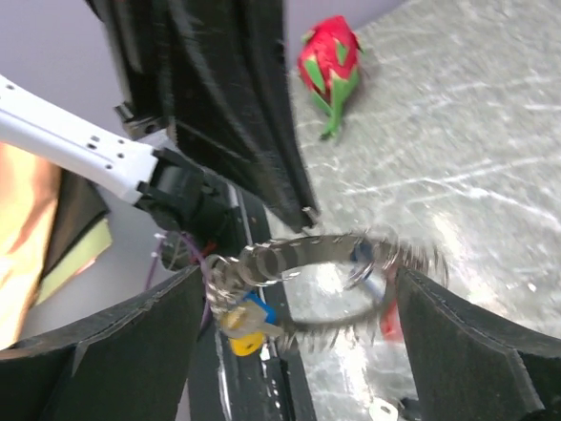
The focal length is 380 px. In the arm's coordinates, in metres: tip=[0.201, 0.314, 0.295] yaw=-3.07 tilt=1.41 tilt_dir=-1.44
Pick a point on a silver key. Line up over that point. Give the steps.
Silver key: at (384, 414)
Where the gripper would land: (417, 376)
Gap right in the image ≈ -0.037 m
Gap up in the image ≈ -0.033 m
Image right, in the arm's axes = (cos(yaw), sin(yaw)) = (cos(-3.07), sin(-3.07)) = (-0.997, -0.072)
Image up, in the arm's axes = (-sin(yaw), cos(yaw)) = (0.072, -0.997)
Move = gap right · image right + gap up · image up = -0.037 · (-0.997, -0.072) + (-0.033) · (0.072, -0.997) = (0.035, 0.036) m
Target = tip + move = (0.201, 0.314) + (0.035, 0.036) = (0.236, 0.350) m
Length of the move = √(0.035² + 0.036²) = 0.050 m
Lined up before moving (within 0.02 m)? 0.050 ≥ 0.02, so no
